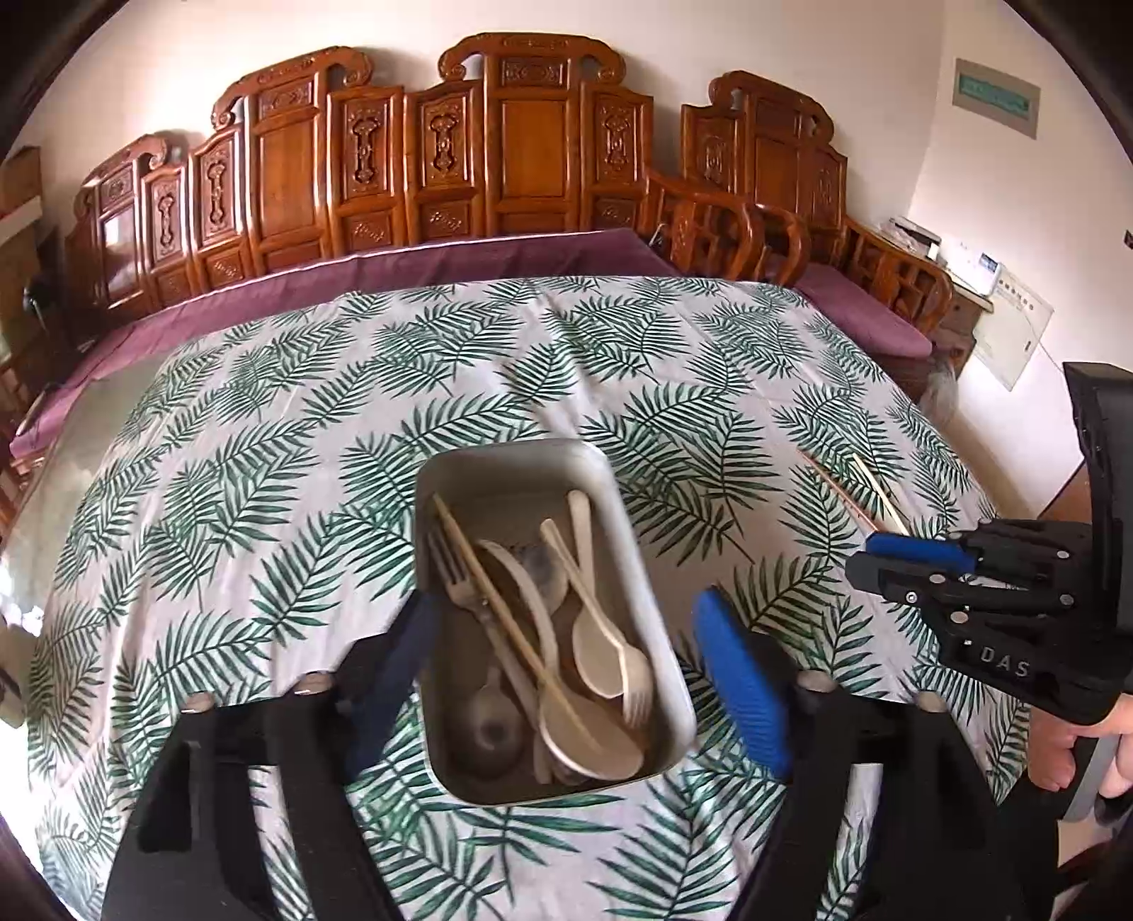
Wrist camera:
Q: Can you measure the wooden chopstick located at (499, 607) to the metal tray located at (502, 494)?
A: 9.5 centimetres.
